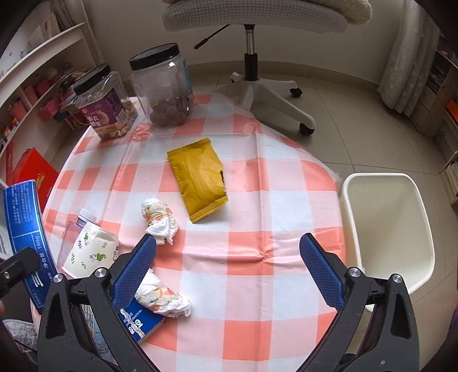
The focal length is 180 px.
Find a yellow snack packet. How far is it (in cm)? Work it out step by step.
Pixel: (196, 166)
Edge pixels: (179, 187), (222, 171)
Apparent size = √((222 - 179)² + (187 - 171)²) = 46 px
Physical size ≈ 6.6 cm
Depth = focal length × physical size / apparent size = 180 × 6.6 / 46 = 25.8 cm
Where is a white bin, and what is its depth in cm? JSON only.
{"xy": [374, 235], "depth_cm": 34.3}
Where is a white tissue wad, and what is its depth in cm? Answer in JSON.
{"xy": [153, 295], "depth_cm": 14.8}
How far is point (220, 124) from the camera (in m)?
0.32
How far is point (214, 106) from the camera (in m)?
0.36
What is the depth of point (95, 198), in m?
0.26
